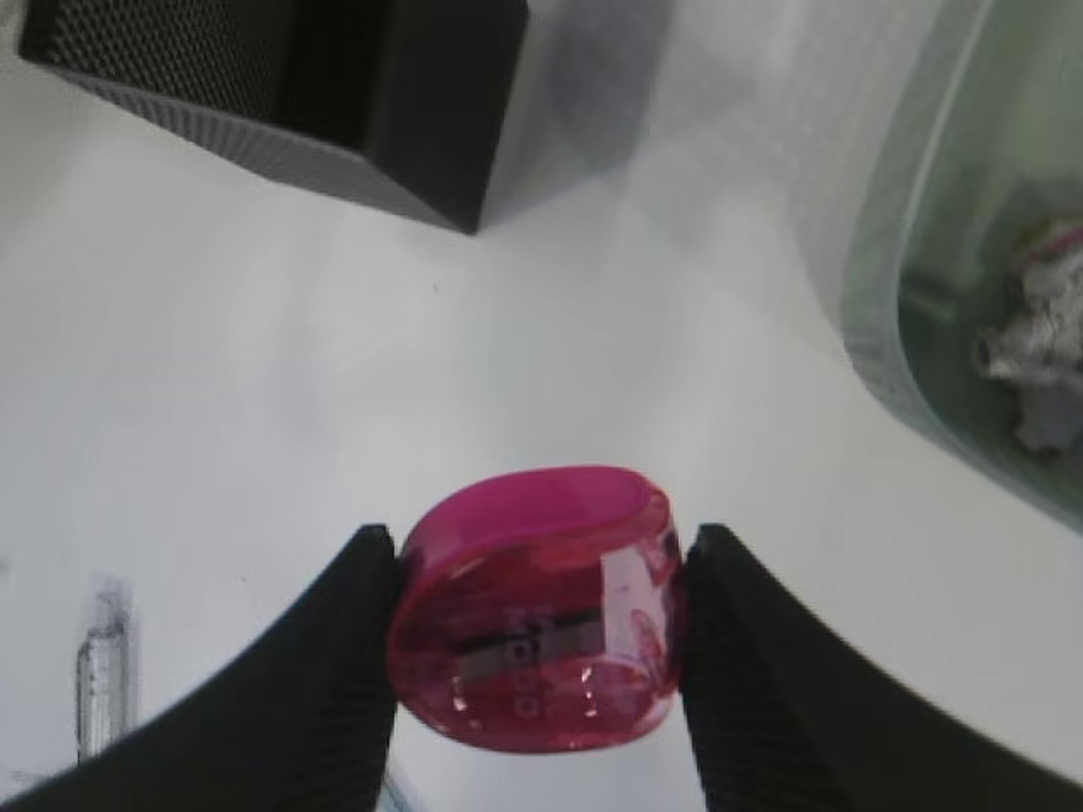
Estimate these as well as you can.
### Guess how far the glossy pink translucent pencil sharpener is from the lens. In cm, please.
10.8cm

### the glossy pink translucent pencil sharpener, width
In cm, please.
3.8cm

